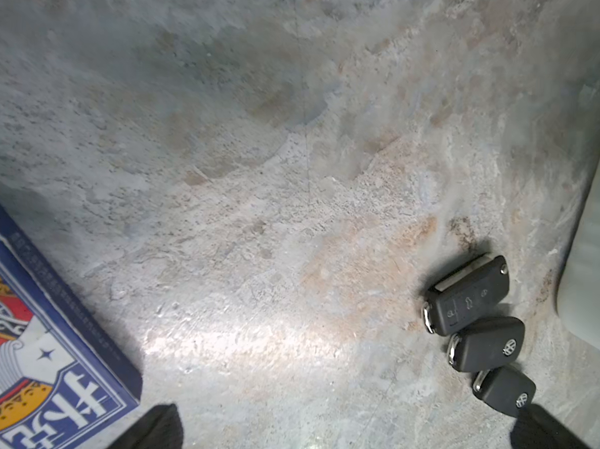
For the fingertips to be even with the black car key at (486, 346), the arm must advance 4.4in.
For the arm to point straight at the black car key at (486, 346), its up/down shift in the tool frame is 3.4in down.
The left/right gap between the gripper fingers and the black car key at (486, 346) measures 3.8in right.
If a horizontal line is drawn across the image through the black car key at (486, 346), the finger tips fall below it.
